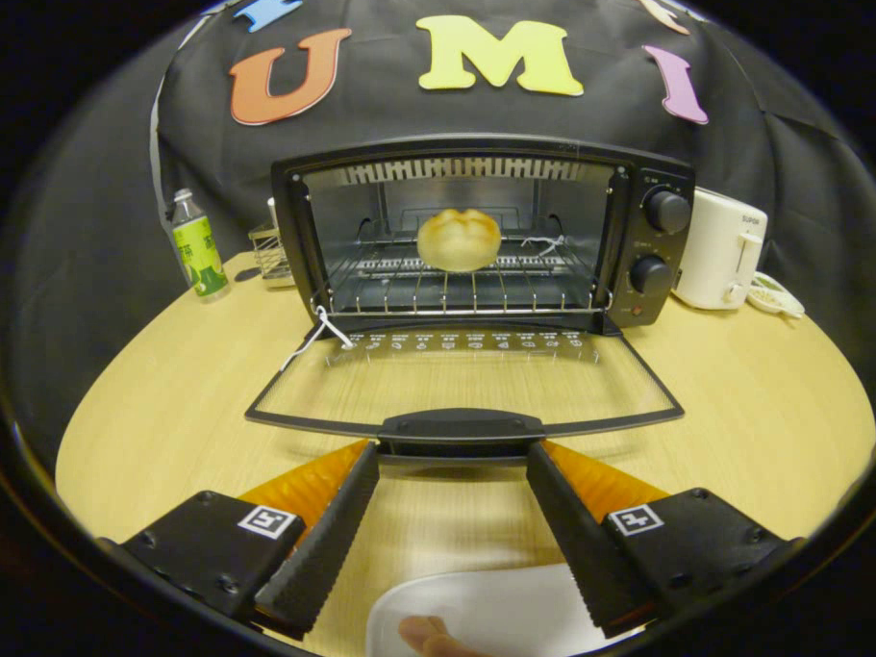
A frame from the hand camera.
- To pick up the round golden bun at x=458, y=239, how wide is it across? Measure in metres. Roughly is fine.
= 0.07
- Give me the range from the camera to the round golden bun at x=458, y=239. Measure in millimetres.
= 233
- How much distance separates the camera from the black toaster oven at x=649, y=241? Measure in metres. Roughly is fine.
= 0.21
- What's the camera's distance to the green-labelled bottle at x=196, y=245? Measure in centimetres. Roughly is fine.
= 32
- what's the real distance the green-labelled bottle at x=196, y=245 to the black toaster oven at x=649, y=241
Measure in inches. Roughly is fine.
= 21
